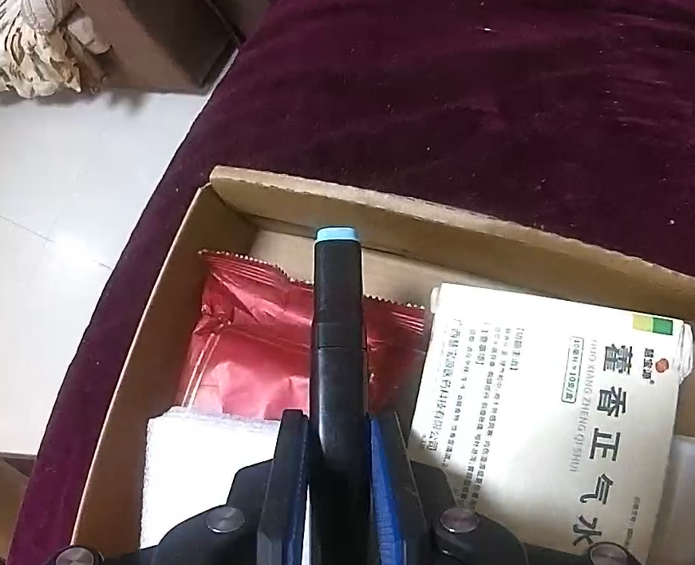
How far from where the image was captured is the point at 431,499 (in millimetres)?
89

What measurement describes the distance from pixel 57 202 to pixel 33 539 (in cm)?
148.8

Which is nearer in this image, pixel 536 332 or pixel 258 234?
pixel 536 332

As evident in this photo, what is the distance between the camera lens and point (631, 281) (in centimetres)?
12.1

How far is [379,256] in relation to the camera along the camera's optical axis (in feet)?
0.568

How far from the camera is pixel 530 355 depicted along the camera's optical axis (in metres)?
0.113

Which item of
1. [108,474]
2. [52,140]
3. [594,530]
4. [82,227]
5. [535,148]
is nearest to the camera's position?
[594,530]

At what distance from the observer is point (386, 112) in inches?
7.73

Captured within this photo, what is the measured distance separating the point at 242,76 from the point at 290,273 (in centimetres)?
11.4

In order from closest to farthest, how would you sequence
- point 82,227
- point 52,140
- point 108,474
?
point 108,474 < point 82,227 < point 52,140

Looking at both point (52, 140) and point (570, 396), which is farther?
point (52, 140)

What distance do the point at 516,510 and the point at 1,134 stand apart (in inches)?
90.62

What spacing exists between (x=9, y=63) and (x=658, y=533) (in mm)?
1952

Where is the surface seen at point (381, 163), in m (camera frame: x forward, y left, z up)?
(0.189, -0.013, 0.047)

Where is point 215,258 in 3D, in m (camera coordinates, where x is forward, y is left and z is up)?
(0.173, 0.048, 0.009)

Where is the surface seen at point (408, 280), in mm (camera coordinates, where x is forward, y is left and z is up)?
(167, -21, 1)

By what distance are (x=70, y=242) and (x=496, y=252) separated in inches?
57.66

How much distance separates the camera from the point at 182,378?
16.2 centimetres

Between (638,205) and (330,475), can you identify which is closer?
(330,475)

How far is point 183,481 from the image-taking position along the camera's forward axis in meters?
0.123

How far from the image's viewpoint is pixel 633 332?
0.353 ft

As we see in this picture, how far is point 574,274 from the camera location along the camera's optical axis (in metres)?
0.132

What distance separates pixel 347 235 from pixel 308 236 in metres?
0.049
